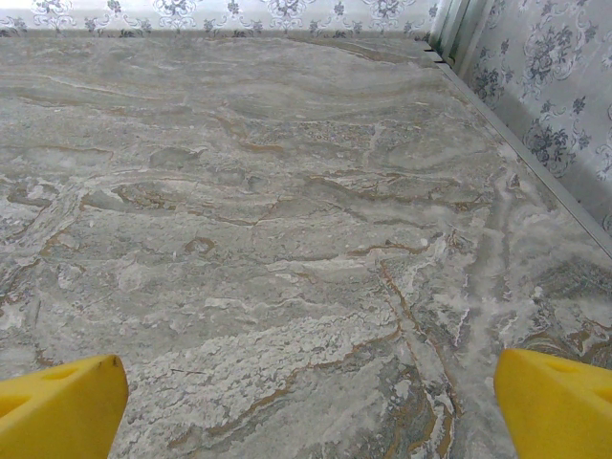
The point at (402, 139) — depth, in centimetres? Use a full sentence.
Looking through the camera, the point at (402, 139) is about 27.9 centimeters away.

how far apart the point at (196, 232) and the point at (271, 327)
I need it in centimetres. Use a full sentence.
The direct distance between the point at (196, 232) and the point at (271, 327) works out to 6.9 centimeters.

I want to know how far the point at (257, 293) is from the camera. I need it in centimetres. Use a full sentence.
Measured from the camera, the point at (257, 293) is 18.1 centimeters away.

